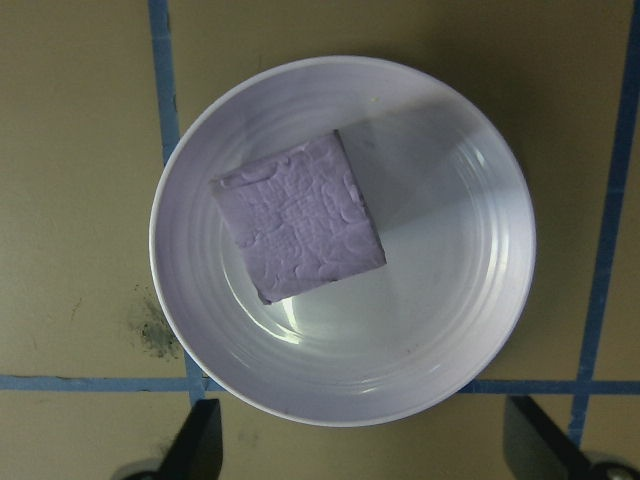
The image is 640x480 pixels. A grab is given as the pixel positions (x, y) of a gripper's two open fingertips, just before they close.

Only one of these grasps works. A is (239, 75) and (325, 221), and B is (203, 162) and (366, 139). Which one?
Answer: B

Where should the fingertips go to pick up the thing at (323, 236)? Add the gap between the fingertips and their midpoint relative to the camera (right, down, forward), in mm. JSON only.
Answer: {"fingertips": [[228, 238], [383, 178]], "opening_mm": 82, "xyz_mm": [-11, -14, 227]}

